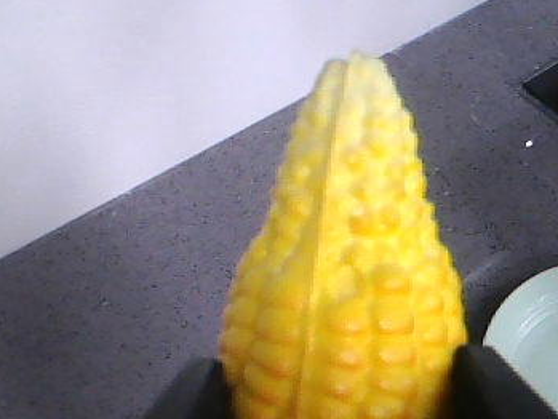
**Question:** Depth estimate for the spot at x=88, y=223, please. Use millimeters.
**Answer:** Close to 584 millimeters.

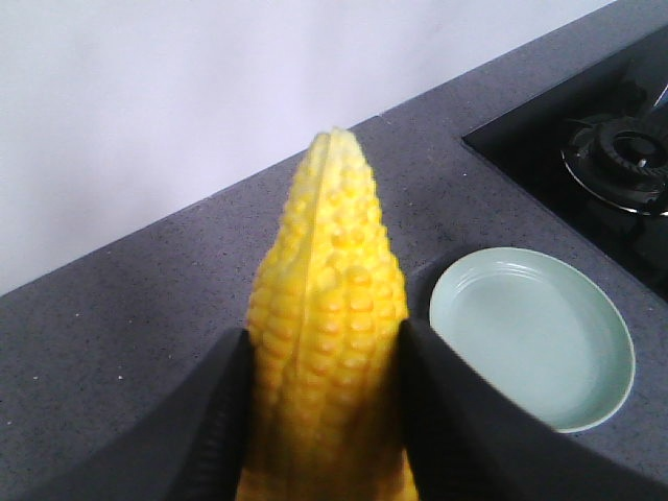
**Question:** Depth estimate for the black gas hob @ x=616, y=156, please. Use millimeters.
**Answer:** Close to 649 millimeters.

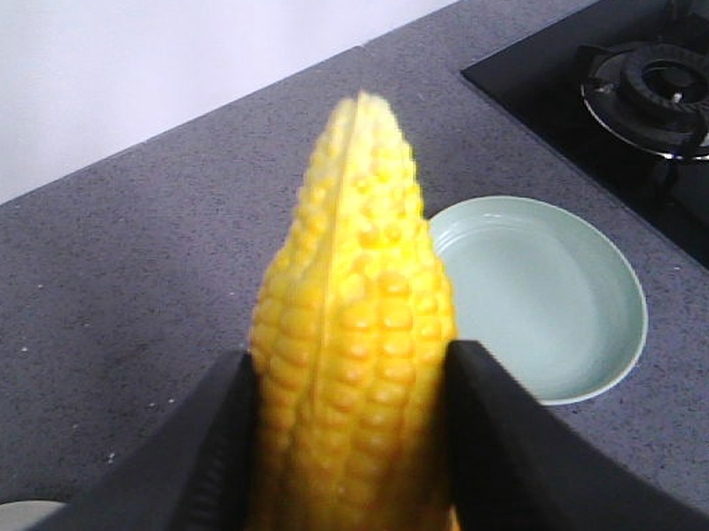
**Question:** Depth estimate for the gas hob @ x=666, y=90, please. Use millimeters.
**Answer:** Close to 678 millimeters.

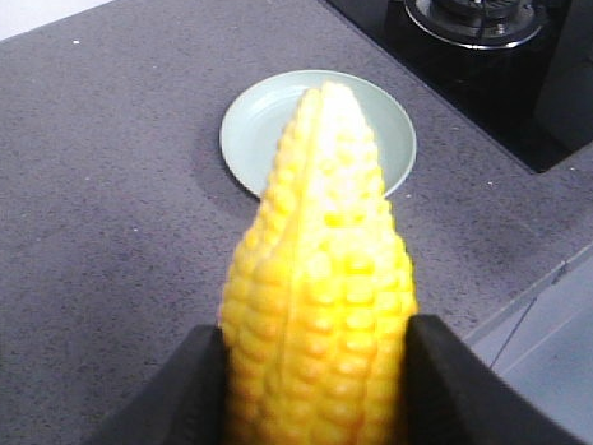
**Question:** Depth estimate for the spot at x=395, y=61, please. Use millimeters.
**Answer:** Close to 740 millimeters.

